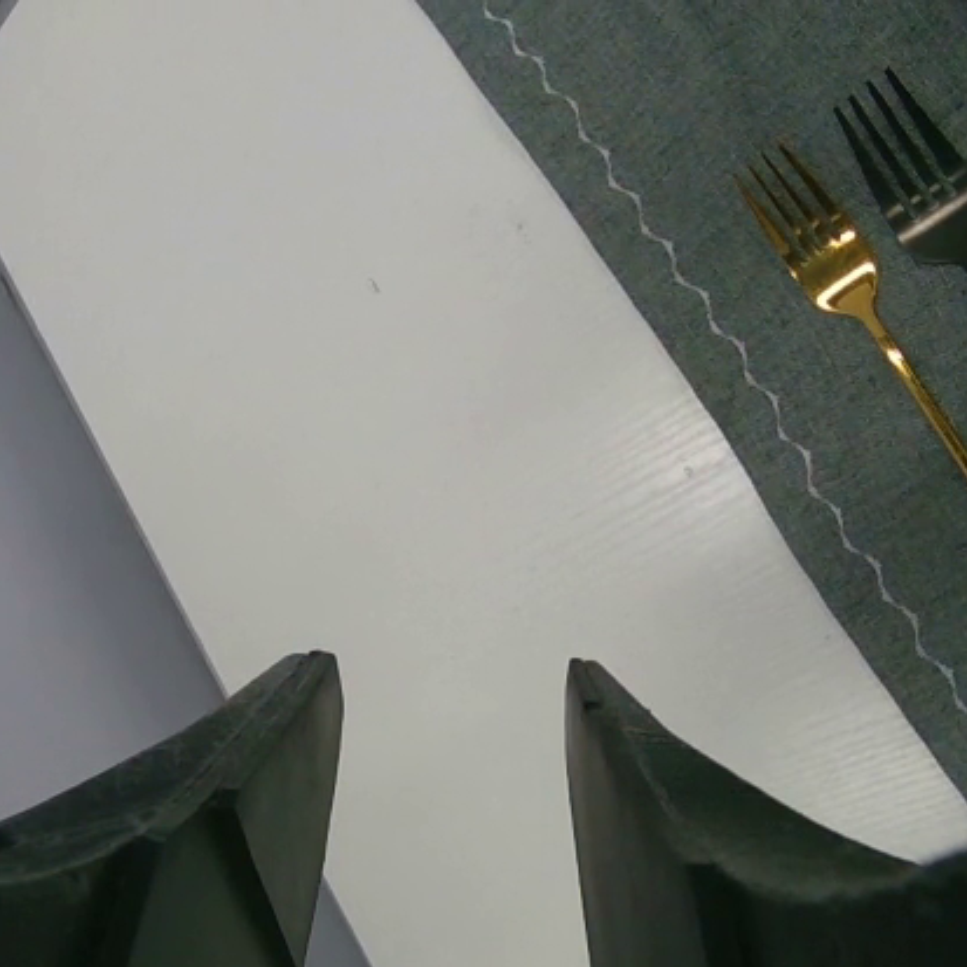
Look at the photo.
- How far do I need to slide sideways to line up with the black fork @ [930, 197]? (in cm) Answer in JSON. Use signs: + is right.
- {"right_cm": 14.5}
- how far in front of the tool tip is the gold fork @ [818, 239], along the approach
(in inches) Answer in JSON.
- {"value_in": 7.8}
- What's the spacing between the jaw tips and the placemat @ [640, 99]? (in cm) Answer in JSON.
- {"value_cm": 26.2}
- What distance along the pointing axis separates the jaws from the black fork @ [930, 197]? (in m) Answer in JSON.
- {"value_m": 0.192}
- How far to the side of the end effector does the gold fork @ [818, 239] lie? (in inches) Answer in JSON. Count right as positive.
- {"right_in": 4.6}
